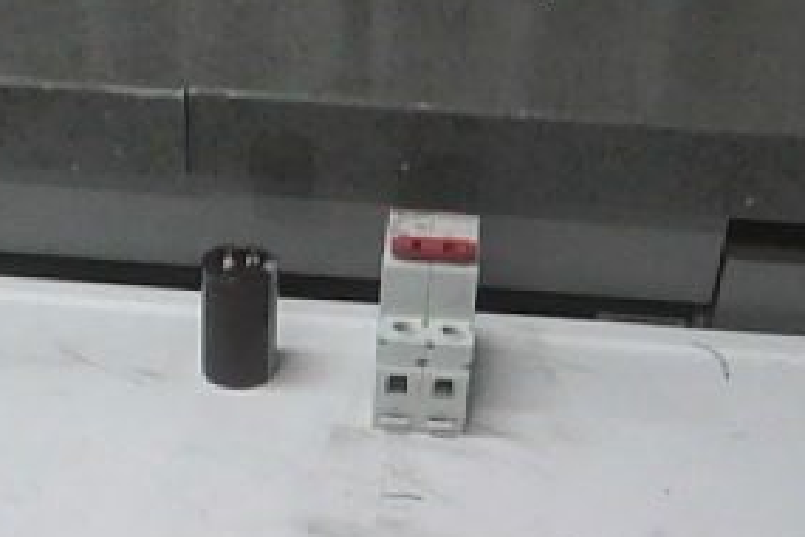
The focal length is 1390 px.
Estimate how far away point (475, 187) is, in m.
0.569
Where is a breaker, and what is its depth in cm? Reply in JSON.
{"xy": [433, 247], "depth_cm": 50.3}
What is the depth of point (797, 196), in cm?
55.3
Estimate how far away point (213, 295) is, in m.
0.531
